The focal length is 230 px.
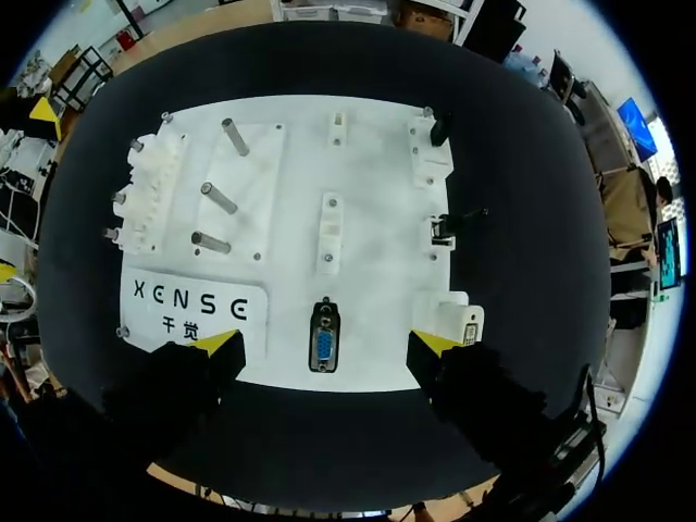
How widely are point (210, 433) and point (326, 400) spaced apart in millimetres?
122

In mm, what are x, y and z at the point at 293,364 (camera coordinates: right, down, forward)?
(-30, 80, 150)

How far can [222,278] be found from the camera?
0.157 meters

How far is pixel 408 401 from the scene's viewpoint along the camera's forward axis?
15.1cm

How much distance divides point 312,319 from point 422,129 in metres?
0.161

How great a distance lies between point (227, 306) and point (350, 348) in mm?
94

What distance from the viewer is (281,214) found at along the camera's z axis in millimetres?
164

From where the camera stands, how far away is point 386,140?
0.175 meters

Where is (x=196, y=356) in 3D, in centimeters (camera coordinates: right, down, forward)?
(-4.9, 3.6, 6.5)

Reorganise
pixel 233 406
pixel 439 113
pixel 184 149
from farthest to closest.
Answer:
pixel 439 113, pixel 184 149, pixel 233 406

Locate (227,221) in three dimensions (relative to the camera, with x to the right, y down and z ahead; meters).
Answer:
(-0.080, -0.025, 0.158)

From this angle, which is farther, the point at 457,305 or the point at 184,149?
the point at 184,149

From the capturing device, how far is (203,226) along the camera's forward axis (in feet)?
0.518

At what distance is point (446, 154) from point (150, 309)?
0.277 metres

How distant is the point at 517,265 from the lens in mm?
169

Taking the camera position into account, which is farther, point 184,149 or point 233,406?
point 184,149

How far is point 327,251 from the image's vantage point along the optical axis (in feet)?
0.522

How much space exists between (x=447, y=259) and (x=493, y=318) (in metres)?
0.075

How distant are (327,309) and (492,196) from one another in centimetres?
18.2

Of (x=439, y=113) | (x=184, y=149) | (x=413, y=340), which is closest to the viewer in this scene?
(x=413, y=340)

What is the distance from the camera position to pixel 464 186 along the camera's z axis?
0.580ft

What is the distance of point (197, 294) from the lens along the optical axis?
153 mm
